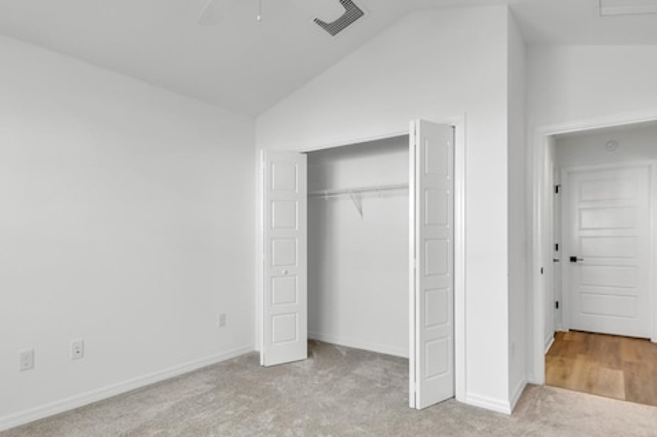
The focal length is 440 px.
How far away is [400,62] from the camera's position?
146 inches

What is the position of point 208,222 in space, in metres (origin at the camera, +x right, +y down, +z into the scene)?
(-1.14, 0.04, 4.05)

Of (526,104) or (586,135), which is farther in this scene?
(586,135)

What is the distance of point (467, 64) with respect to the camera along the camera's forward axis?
339 cm

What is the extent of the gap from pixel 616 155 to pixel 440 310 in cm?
356

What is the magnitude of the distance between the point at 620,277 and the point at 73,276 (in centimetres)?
581

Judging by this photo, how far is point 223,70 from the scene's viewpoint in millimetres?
3691

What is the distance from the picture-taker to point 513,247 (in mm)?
3344

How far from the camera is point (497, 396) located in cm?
317

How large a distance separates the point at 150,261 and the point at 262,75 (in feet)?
6.28

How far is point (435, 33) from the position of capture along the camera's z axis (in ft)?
11.6

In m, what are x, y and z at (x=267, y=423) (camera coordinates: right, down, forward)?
(-0.40, 1.34, 2.79)

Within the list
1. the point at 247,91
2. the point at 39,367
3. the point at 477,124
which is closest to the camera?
the point at 39,367

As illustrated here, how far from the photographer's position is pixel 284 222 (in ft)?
13.7

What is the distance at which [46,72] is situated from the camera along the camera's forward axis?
286 cm

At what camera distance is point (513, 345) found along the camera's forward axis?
10.8 ft

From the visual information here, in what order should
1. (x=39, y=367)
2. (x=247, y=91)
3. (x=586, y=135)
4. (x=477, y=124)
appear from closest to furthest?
(x=39, y=367) → (x=477, y=124) → (x=247, y=91) → (x=586, y=135)

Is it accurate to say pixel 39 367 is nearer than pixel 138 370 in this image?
Yes

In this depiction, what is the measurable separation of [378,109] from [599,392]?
2866 millimetres

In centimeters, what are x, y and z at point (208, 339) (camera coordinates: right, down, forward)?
(-114, 115, 402)

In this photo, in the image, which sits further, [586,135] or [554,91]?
[586,135]

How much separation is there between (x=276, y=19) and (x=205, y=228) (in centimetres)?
190

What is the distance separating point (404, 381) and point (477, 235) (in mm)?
1374
